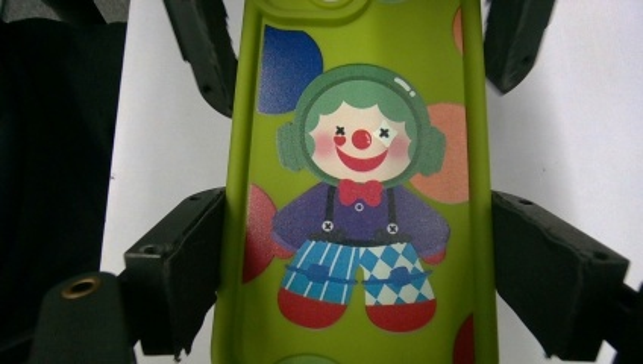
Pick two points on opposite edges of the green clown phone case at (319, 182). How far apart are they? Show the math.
True size ≈ 6.3 cm
Opposite edges: (228, 182), (487, 182)
Apparent size = 487 − 228 = 259 px
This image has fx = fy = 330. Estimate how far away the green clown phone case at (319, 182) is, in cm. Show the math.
Distance = focal length × true size / apparent size = 330 × 6.3 / 259 = 8.0 cm
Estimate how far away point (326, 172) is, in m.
0.082
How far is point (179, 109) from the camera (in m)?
0.201
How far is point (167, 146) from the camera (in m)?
0.196
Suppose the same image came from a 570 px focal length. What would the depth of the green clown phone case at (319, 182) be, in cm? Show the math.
Distance = focal length × true size / apparent size = 570 × 6.3 / 259 = 13.9 cm
